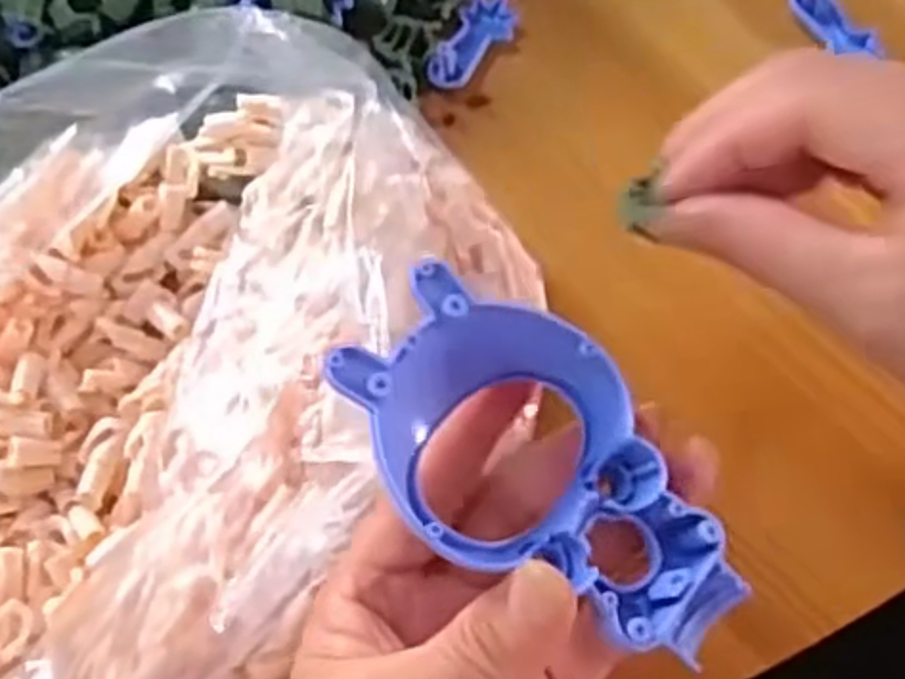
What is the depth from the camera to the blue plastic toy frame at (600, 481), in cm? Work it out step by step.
Edge pixels: (410, 276), (738, 604)
Actual size across the line of sight ≈ 10.5 cm
Size in pixels = sqrt((738 - 410)^2 + (604 - 276)^2) = 464 px
Focal length ≈ 1100 px
Distance from the camera = focal length * actual size / size in pixels = 1100 * 10.5 / 464 = 24.9 cm
